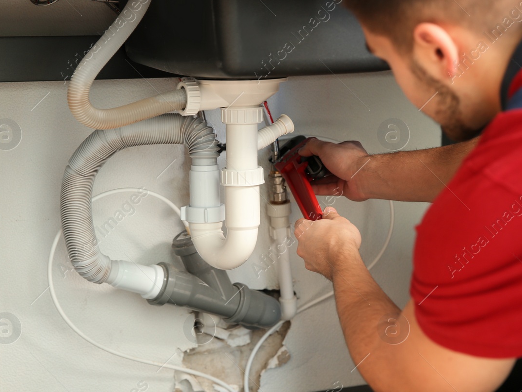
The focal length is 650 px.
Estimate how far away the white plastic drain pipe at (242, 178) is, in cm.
87.7
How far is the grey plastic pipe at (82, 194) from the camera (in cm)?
90.9
